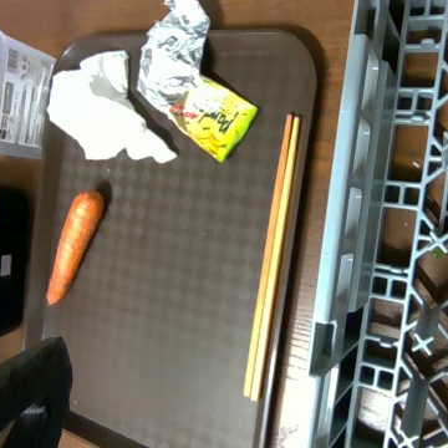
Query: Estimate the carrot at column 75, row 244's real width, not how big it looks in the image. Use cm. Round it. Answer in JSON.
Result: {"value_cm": 3}
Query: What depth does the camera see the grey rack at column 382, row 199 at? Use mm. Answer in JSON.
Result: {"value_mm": 291}
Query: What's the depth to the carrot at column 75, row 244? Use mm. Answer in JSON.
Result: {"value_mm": 401}
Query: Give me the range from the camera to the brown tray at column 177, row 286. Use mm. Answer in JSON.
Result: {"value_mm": 376}
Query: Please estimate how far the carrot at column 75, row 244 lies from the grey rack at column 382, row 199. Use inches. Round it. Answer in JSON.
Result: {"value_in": 12}
